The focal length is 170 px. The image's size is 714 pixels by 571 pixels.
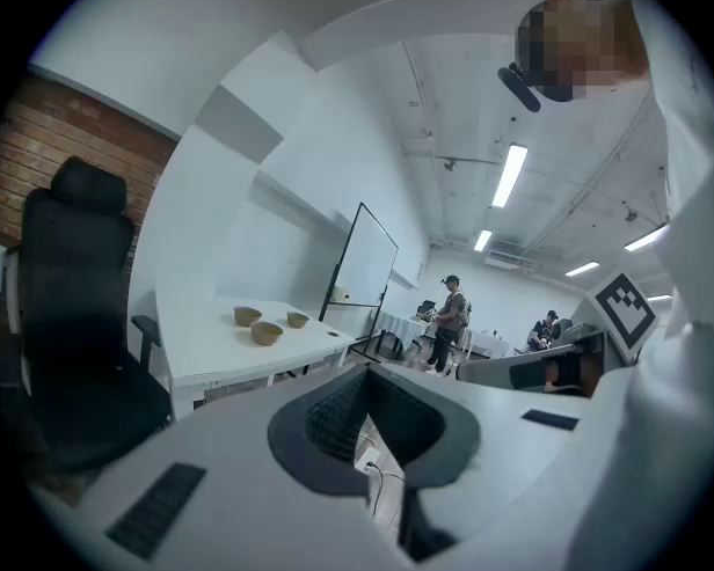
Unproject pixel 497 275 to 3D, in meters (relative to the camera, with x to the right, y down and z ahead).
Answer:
(4.007, -0.276, 4.162)

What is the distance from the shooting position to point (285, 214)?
1.149 m

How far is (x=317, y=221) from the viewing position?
1414 millimetres

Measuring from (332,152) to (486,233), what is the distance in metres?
3.241

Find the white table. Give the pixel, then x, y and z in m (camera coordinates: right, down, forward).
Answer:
[211, 356], at (-0.359, 0.176, 0.347)

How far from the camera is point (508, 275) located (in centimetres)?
403.9

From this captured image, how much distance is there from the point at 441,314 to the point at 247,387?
9.272ft

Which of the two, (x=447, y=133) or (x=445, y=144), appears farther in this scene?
(x=445, y=144)

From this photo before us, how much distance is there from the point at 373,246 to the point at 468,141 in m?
1.747

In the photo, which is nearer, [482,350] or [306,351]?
[306,351]

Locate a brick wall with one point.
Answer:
(59, 161)

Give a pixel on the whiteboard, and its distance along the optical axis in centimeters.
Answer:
(363,265), 167.1 centimeters

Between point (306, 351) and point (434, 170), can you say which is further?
point (434, 170)

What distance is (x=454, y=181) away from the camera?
7.892 ft

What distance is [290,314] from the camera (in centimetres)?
82.0

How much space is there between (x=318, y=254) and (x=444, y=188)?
2.671 metres

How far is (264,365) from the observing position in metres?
0.428

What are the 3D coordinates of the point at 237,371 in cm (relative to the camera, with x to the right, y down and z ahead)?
(-28.8, 20.7, 35.3)

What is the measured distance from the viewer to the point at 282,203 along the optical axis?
1093mm

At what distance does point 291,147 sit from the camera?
0.857 meters
